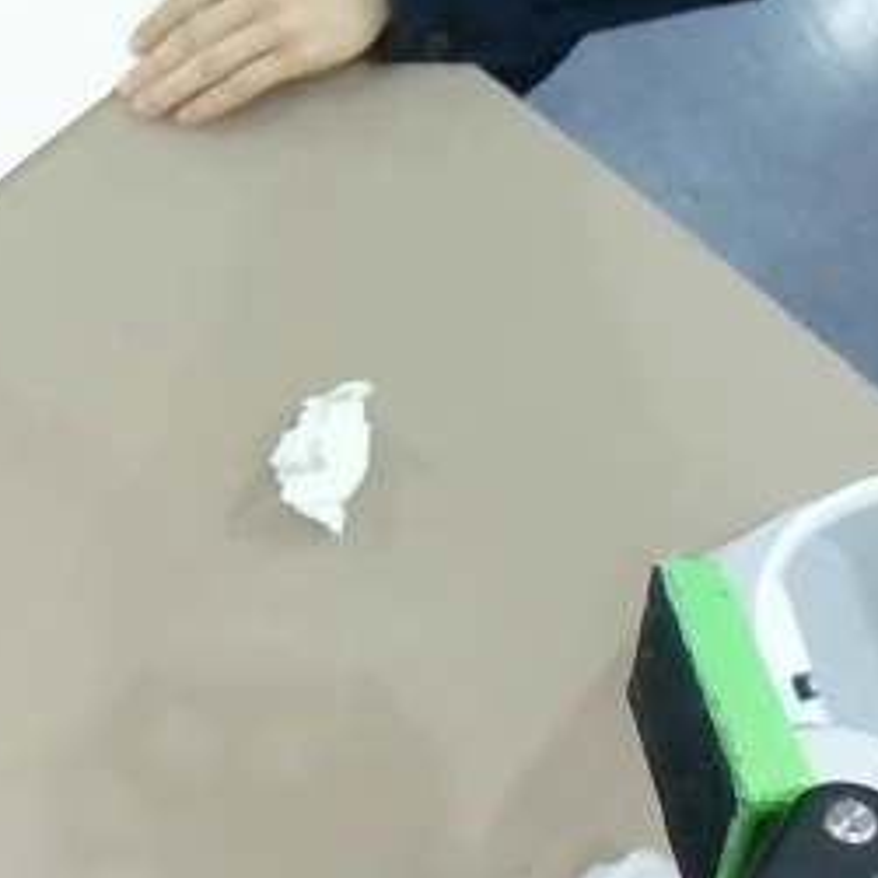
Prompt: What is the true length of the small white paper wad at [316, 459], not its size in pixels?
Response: Approximately 6.5 cm.

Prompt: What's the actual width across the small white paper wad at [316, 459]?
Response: I'd say 4.1 cm.

